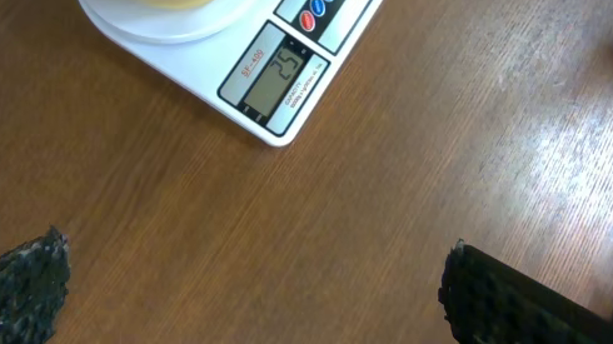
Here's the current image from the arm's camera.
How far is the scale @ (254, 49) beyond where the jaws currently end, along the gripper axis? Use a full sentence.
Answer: Depth-wise, along the approach, the scale lies in front of the fingers by 21 centimetres.
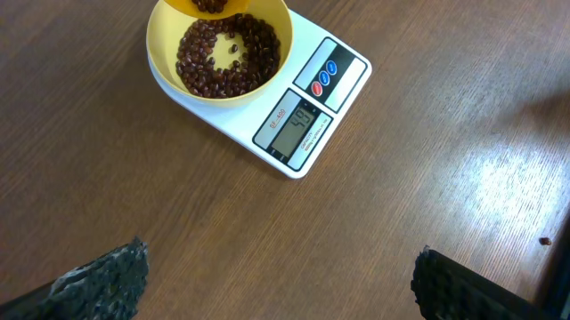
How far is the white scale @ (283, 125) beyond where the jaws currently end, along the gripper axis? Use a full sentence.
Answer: Depth-wise, along the approach, the white scale lies in front of the fingers by 20 centimetres.
